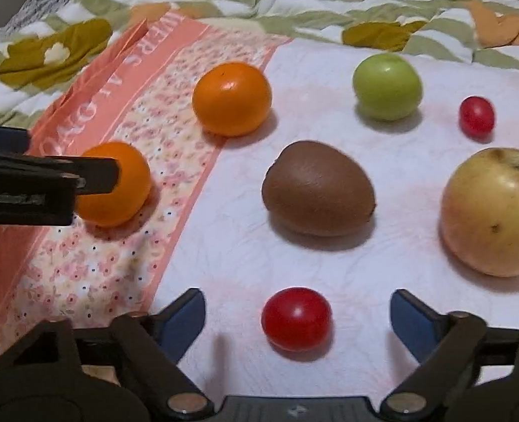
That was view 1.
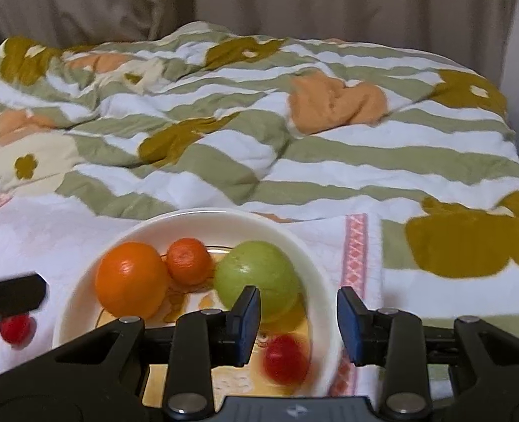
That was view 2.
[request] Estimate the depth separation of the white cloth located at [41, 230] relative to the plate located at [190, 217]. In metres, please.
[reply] 0.063 m
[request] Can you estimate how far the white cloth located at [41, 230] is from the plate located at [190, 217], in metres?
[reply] 0.198 m
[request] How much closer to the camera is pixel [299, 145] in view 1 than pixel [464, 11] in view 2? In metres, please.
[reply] 0.785 m
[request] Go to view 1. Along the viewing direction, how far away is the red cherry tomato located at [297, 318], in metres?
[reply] 0.162 m
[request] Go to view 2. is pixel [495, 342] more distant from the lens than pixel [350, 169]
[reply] no
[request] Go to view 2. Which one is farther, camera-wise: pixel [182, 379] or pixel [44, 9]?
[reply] pixel [44, 9]
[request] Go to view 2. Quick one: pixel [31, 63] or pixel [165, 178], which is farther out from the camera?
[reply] pixel [31, 63]
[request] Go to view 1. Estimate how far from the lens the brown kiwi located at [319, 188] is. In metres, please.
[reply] 0.192 m
